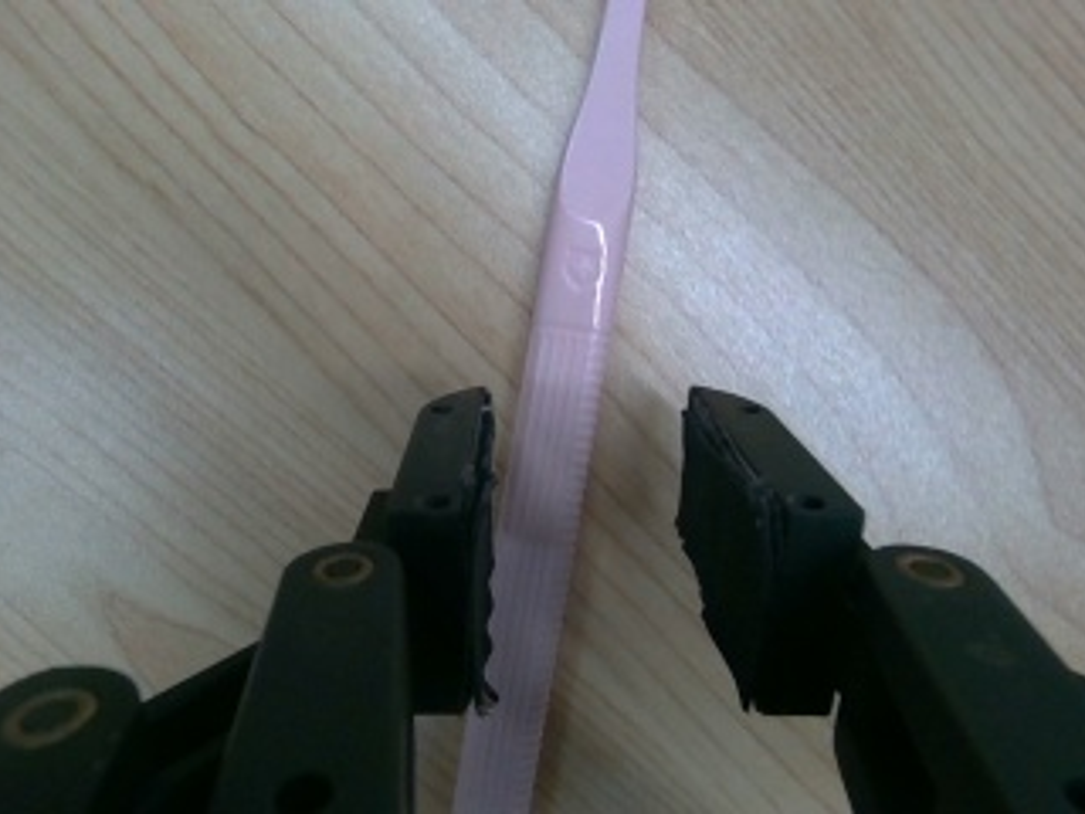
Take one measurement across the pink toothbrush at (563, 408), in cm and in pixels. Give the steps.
True span ~ 1.2 cm
Endpoints: (521, 402), (595, 414)
Span in pixels = sqrt((595 - 521)**2 + (414 - 402)**2) = 75 px
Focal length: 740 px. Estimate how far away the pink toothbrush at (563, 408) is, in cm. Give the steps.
Depth = focal length * true span / span in pixels = 740 * 1.2 / 75 = 11.8 cm
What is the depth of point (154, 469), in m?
0.126
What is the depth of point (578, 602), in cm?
12.5
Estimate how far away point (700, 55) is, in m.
0.118
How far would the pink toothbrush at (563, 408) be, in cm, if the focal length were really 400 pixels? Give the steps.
Depth = focal length * true span / span in pixels = 400 * 1.2 / 75 = 6.4 cm
